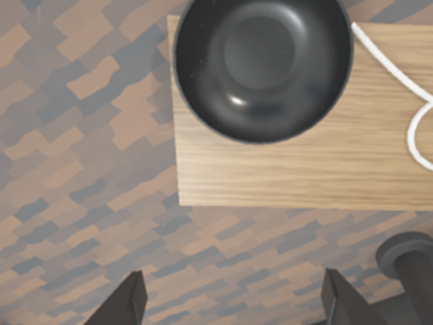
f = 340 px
What's the difference between how far the surface at (427, 204) is and how far the surface at (295, 70) is from the camera?
Options: 5 centimeters | 18 centimeters | 3 centimeters | 9 centimeters
9 centimeters
Next: the surface at (371, 211) or the bowl at pixel (262, 53), which is closer to the camera?
Options: the surface at (371, 211) | the bowl at pixel (262, 53)
the bowl at pixel (262, 53)
Camera distance of the surface at (409, 15)?
Options: 34 centimeters | 71 centimeters
34 centimeters
Depth estimate for the surface at (135, 25), please.
Options: 36 centimeters | 128 centimeters | 68 centimeters | 244 centimeters
36 centimeters
What depth would a depth sensor at the camera report for the surface at (111, 96)?
Options: 40 centimeters | 61 centimeters | 94 centimeters | 26 centimeters
40 centimeters
